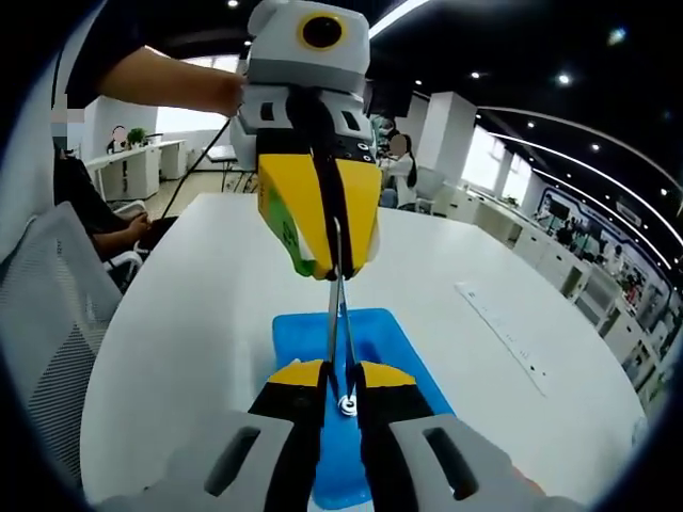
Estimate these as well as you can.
Measured from the camera, the farther of the spot at x=345, y=408 and the spot at x=471, y=153 is the spot at x=471, y=153.
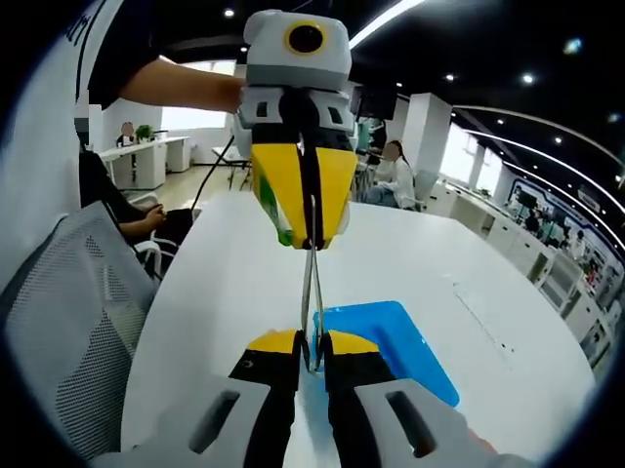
Measured from the camera, the farther of the spot at x=393, y=322 and the spot at x=443, y=285 is the spot at x=443, y=285.
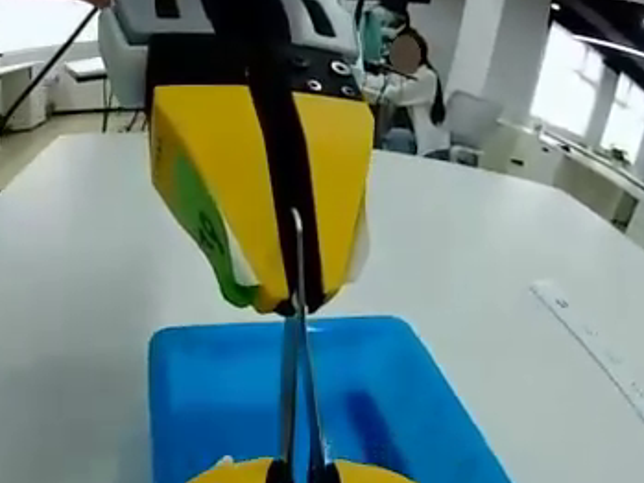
Measured from the camera, the farther of the spot at x=403, y=249 and the spot at x=473, y=78 is the spot at x=473, y=78.
